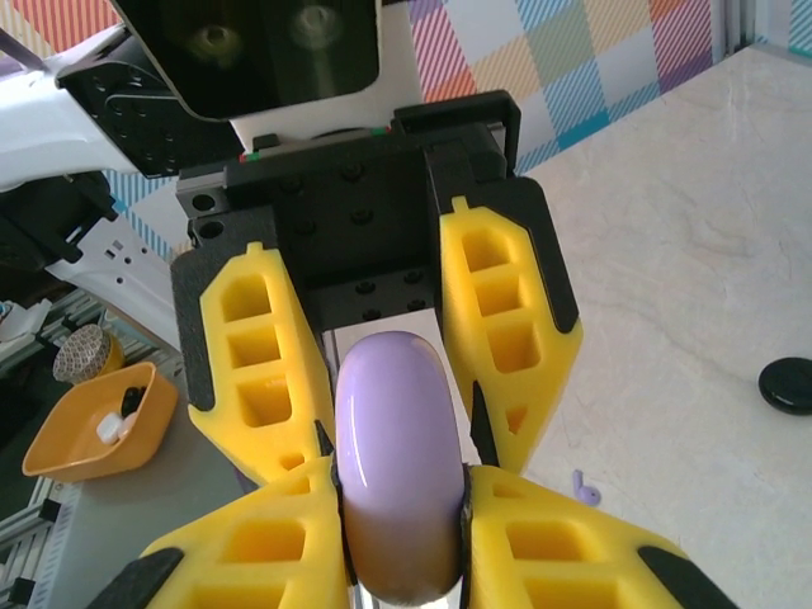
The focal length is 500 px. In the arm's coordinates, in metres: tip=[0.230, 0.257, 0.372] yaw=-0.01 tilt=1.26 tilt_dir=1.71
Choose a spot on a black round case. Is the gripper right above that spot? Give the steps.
Black round case: at (793, 385)
Where the gripper would land: (408, 494)
Error right in the image ~ 0.181 m
Error up in the image ~ 0.188 m
Image right, in the arm's axes = (cos(yaw), sin(yaw)) = (cos(-0.01), sin(-0.01)) = (1.000, -0.010)
Image up, in the arm's axes = (-sin(yaw), cos(yaw)) = (0.010, 1.000)
Move = error right * image right + error up * image up = 0.181 * (1.000, -0.010) + 0.188 * (0.010, 1.000) = (0.183, 0.186) m
Goal = tip + move = (0.230, 0.257) + (0.183, 0.186) = (0.413, 0.443) m
Length of the move = sqrt(0.183**2 + 0.186**2) = 0.261 m
Lined up (within 0.02 m)? 0.261 >= 0.02, so no
